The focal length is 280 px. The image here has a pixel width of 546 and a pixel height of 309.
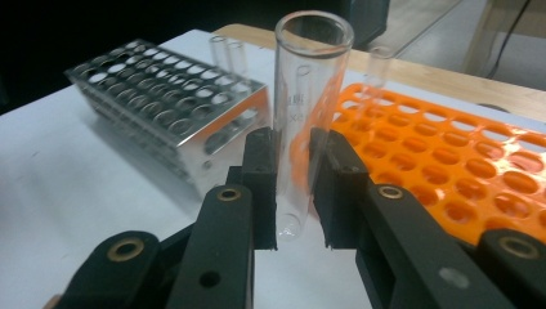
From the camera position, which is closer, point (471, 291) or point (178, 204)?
point (471, 291)

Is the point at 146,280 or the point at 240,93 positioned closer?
the point at 146,280

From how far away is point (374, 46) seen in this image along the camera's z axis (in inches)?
75.94

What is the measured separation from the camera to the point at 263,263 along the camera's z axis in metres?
0.214

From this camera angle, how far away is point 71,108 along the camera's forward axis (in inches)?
16.32

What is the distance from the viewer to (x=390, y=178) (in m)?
0.197

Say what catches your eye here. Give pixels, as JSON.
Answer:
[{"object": "glass tube", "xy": [307, 121]}]

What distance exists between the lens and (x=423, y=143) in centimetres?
21.6

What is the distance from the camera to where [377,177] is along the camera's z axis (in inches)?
7.80

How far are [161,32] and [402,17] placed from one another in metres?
2.211

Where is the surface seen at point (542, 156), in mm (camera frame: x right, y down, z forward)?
(188, 2, 194)

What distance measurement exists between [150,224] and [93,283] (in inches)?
8.63

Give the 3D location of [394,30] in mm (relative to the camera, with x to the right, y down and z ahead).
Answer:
(931, -946, 2123)

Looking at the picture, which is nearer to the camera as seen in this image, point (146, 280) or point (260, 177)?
point (146, 280)

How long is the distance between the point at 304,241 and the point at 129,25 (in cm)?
68.9

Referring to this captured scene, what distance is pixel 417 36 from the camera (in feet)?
6.595

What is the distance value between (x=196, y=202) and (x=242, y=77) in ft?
0.407

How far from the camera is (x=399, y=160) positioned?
0.681ft
